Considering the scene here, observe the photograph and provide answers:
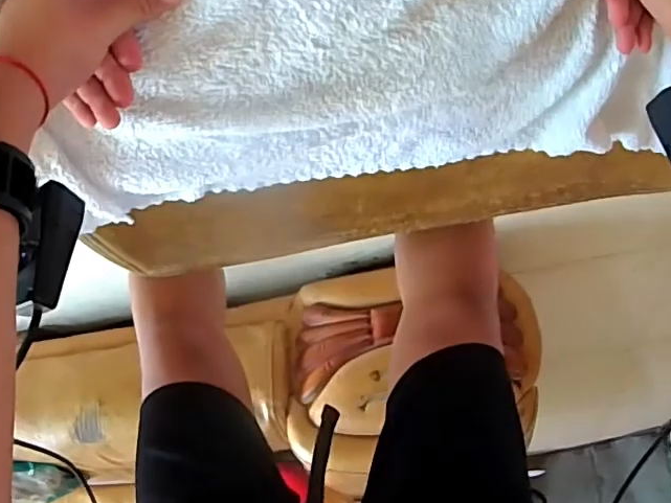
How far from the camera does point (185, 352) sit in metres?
0.698

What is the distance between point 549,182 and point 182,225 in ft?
1.030

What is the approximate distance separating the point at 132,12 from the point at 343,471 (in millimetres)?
947

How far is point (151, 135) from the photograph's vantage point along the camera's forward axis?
42.8 centimetres

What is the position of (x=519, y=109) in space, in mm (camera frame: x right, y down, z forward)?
(132, -102, 439)

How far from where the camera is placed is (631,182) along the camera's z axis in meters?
0.525

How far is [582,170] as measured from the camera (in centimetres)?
51.7

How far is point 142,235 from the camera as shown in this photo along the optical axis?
543 mm

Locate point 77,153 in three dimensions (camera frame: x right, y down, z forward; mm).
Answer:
(-182, -72, 428)

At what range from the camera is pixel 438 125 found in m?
0.458

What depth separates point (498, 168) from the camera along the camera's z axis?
512 millimetres

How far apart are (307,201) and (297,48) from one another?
0.545ft

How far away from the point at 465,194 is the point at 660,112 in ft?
0.677

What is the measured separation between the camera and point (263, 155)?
1.471 feet

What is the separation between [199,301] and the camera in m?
0.748

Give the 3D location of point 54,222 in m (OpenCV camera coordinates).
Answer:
(-0.145, -0.017, 0.311)

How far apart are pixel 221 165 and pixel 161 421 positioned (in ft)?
1.057
